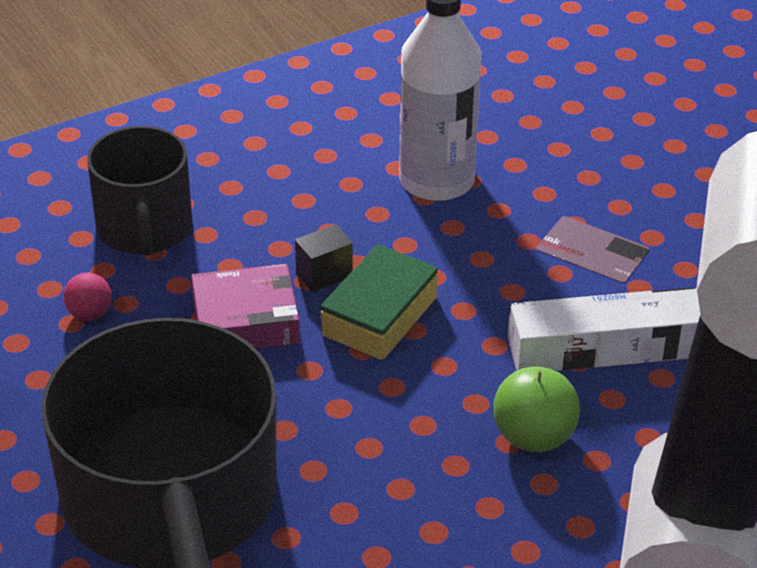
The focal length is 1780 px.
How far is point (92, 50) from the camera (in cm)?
344.7
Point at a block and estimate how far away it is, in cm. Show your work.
Location: (323, 257)
Edges: (296, 268), (352, 247)
Size in the image = √((352 - 296)² + (268 - 247)²) = 60 px
Real size ≈ 5.3 cm
Depth = focal length · real size / size in the image = 1780 · 5.3 / 60 = 157.2 cm
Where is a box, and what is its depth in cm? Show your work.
Location: (249, 304)
Edges: (196, 314), (295, 303)
Size in the image = √((295 - 196)² + (314 - 303)²) = 100 px
Real size ≈ 8.2 cm
Depth = focal length · real size / size in the image = 1780 · 8.2 / 100 = 146.0 cm
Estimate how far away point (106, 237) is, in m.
1.564
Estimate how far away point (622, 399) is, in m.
1.434
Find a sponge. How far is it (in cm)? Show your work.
Location: (379, 301)
Edges: (342, 343), (415, 258)
Size in the image = √((415 - 342)² + (343 - 258)²) = 112 px
Real size ≈ 9.9 cm
Depth = focal length · real size / size in the image = 1780 · 9.9 / 112 = 157.3 cm
